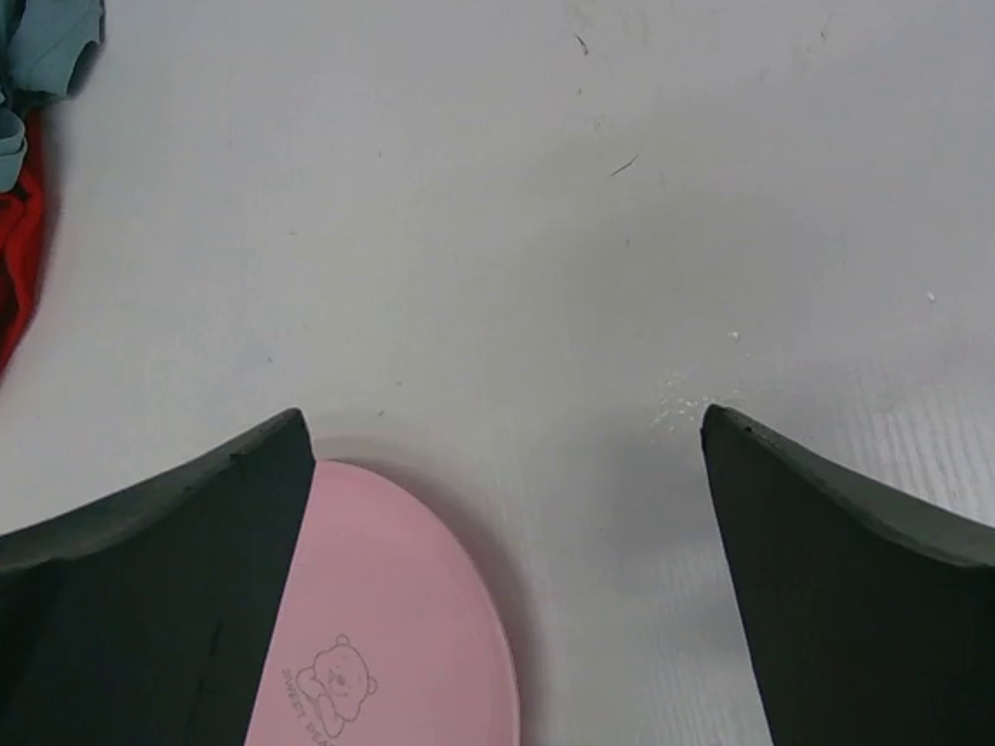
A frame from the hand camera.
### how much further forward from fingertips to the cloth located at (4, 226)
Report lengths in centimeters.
24.3 cm

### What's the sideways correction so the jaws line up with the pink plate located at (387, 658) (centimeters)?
5.5 cm left

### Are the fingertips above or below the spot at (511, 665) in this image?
above

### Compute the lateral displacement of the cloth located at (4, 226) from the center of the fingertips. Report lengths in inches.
12.6 in left

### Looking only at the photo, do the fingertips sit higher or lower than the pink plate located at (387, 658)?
higher

